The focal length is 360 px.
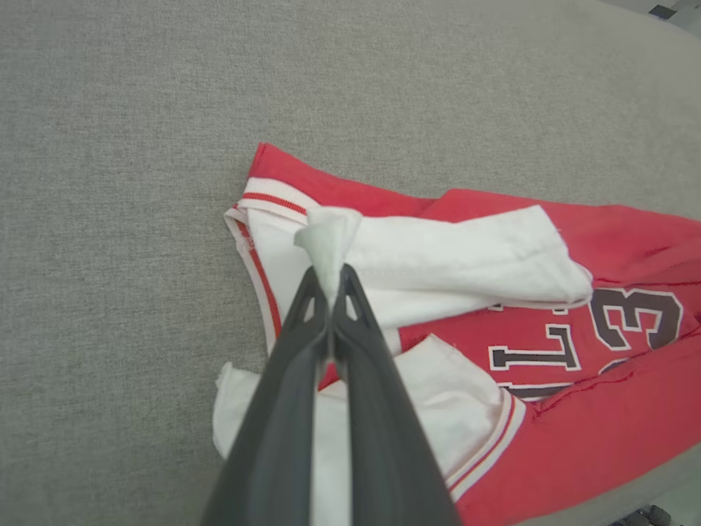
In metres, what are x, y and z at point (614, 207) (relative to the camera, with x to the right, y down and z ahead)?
(0.183, -0.039, 0.259)

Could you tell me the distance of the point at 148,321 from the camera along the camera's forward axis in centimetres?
14.9

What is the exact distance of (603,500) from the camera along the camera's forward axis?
0.223 meters

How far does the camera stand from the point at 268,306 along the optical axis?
169 millimetres

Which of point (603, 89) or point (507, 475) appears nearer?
point (507, 475)

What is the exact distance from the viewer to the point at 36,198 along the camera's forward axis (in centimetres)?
14.5

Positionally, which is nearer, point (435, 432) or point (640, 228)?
point (435, 432)

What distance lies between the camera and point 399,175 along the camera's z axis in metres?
0.215

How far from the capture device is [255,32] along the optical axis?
8.40 inches

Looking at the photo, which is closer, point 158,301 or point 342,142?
point 158,301

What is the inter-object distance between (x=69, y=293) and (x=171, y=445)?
0.258 feet

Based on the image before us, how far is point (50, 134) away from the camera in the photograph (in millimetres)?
154

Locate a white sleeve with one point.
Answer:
[456,256]

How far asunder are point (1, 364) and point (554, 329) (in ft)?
0.914

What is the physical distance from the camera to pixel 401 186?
213 mm

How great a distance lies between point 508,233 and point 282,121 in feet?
0.436

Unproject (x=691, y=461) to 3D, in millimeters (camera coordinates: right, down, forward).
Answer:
(241, 141, 263)

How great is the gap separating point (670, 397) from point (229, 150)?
1.001 feet
